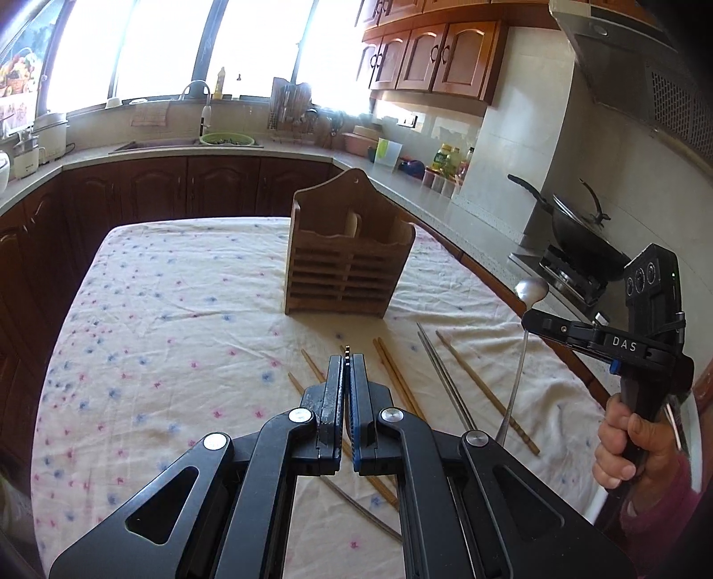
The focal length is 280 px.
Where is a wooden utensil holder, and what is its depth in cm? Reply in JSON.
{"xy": [348, 263], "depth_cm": 32.8}
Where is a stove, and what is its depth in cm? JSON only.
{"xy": [570, 280], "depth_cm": 57.7}
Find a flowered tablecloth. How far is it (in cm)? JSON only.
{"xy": [170, 321], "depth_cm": 28.7}
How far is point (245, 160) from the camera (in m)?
1.128
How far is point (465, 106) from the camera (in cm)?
96.9
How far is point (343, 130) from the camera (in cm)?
161.2
